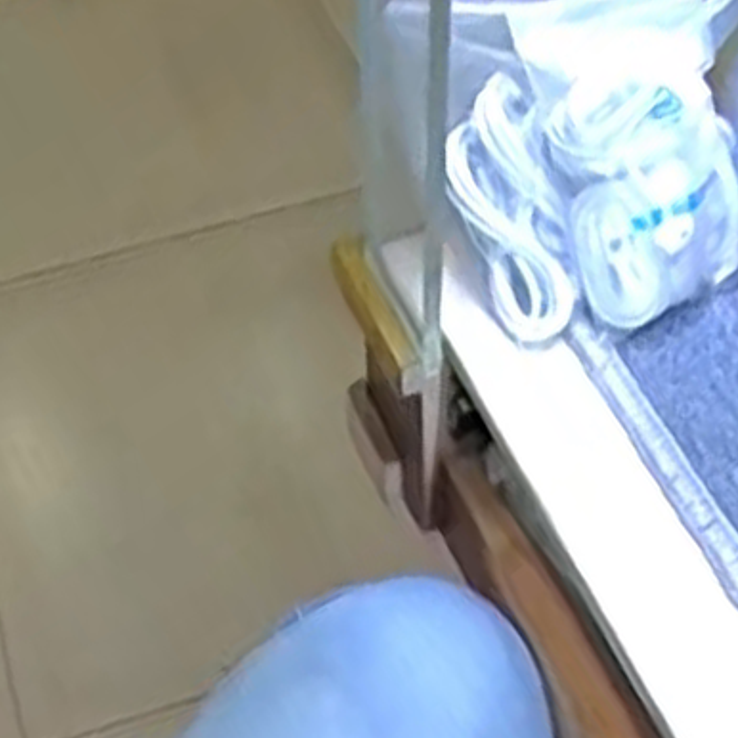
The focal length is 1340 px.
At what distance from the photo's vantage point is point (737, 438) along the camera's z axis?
50.3 centimetres

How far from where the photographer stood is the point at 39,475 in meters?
1.536

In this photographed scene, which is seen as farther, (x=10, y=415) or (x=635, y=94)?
(x=10, y=415)

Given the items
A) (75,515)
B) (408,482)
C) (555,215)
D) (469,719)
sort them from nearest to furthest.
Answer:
(469,719) < (555,215) < (408,482) < (75,515)

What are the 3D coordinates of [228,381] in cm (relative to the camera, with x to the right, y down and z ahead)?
(-15.9, 1.4, 152.0)

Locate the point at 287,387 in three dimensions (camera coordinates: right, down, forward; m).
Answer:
(-0.091, 0.021, 1.505)

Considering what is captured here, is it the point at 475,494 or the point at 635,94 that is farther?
the point at 475,494

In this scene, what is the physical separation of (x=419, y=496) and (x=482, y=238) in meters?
0.138

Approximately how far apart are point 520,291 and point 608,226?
0.138 ft

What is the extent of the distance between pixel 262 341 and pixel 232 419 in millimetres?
95

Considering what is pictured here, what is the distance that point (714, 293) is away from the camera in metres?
0.546

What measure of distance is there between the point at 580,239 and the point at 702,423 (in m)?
0.087

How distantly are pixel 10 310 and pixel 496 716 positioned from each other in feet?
3.870

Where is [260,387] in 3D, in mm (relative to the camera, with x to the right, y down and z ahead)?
(-122, 21, 1514)

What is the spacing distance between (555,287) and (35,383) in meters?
1.114

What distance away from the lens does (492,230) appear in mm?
548

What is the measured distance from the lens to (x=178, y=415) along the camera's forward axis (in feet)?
4.999

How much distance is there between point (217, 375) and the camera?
1523 mm

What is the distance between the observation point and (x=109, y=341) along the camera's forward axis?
1.552 meters

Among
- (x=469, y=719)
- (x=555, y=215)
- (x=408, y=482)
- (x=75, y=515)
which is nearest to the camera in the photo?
(x=469, y=719)

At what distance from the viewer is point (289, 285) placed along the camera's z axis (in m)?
1.536

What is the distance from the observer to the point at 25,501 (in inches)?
60.29

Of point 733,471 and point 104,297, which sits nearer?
point 733,471
